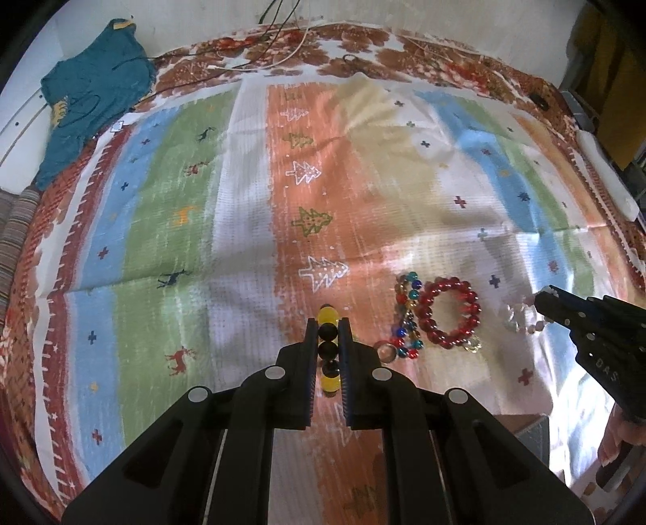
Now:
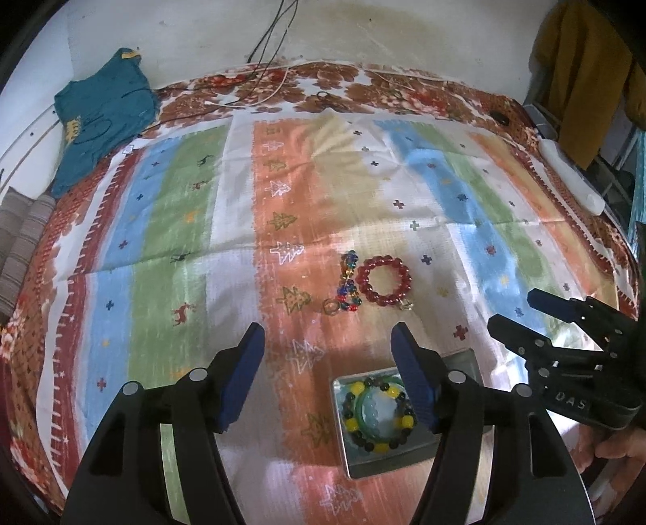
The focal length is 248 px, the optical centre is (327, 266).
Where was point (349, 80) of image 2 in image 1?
[379, 44]
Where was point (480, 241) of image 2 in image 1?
[544, 255]
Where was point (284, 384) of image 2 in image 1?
[324, 461]
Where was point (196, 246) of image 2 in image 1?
[192, 260]
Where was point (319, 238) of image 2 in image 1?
[367, 251]
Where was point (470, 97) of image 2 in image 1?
[509, 76]
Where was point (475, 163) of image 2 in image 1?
[526, 152]
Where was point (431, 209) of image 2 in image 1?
[496, 211]
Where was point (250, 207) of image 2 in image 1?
[267, 200]
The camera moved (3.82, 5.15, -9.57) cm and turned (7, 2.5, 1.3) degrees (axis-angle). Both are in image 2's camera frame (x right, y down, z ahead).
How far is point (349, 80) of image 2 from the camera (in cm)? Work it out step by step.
Same point in image 1: (379, 44)
Lens distortion: too large to triangulate
Estimated depth ≈ 66.5 cm
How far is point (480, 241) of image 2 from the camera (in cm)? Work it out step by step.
Same point in image 1: (544, 255)
Lens distortion: too large to triangulate
Estimated depth ≈ 36.2 cm
